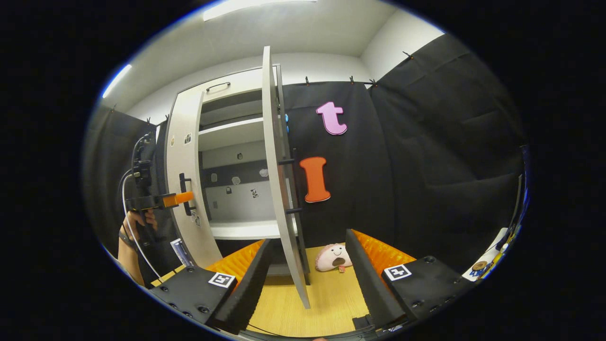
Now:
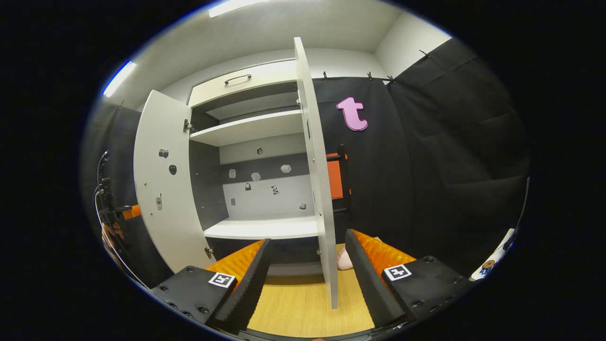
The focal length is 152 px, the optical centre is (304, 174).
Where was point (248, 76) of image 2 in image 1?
[227, 83]
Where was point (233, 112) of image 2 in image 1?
[214, 117]
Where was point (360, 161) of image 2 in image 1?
[339, 165]
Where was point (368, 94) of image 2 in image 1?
[348, 98]
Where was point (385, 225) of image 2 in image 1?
[368, 226]
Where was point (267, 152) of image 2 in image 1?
[246, 157]
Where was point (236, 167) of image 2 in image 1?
[217, 172]
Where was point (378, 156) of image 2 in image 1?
[358, 159]
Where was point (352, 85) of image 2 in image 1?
[332, 90]
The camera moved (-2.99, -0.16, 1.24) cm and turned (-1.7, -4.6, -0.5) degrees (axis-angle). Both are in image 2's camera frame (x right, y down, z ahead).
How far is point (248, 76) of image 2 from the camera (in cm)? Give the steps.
Match in image 1: (227, 83)
Lens distortion: too large to triangulate
Estimated depth ≈ 24.8 cm
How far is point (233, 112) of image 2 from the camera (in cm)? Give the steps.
Match in image 1: (214, 117)
Lens distortion: too large to triangulate
Estimated depth ≈ 36.4 cm
